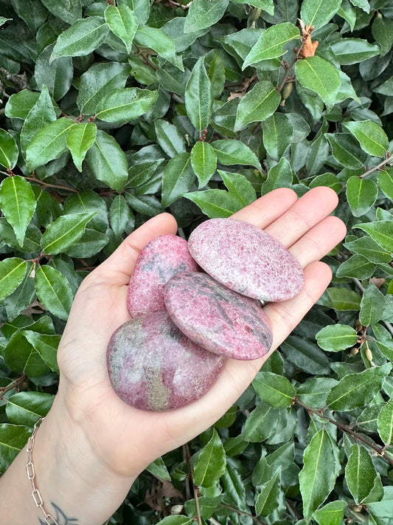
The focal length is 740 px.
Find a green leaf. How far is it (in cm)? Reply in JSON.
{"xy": [318, 471], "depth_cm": 39.9}
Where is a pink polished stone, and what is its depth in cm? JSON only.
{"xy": [158, 365], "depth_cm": 38.9}
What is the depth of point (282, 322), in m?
0.420
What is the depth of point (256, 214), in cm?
44.5
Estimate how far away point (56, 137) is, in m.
0.401
